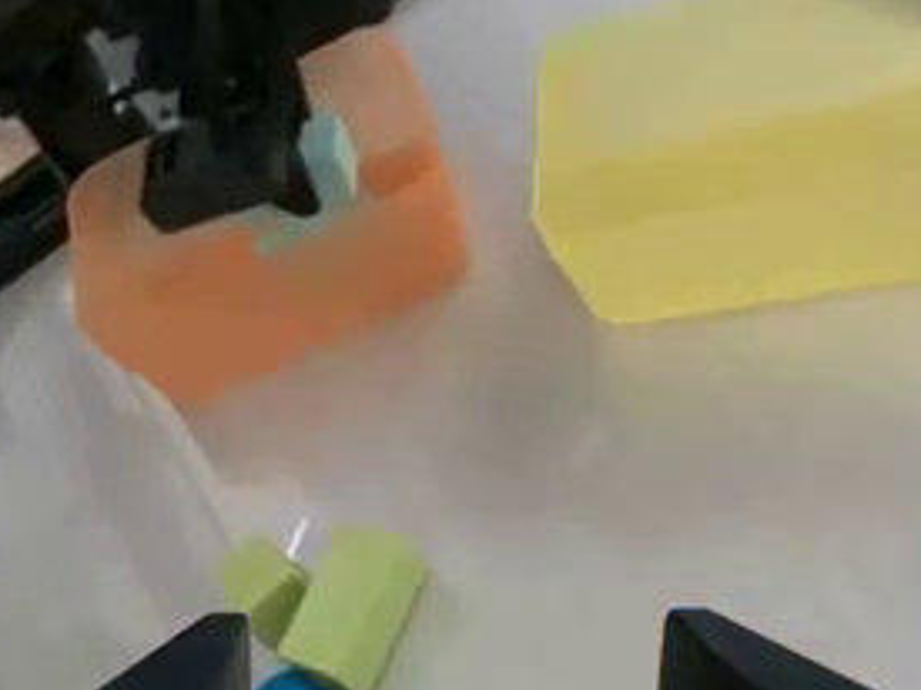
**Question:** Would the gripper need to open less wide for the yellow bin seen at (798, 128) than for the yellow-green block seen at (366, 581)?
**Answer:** No

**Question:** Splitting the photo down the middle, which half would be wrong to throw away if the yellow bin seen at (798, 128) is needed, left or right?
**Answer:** Right

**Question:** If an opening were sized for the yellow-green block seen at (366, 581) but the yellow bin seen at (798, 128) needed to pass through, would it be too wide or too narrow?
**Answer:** Too narrow

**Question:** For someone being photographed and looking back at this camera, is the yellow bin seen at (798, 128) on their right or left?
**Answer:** Left

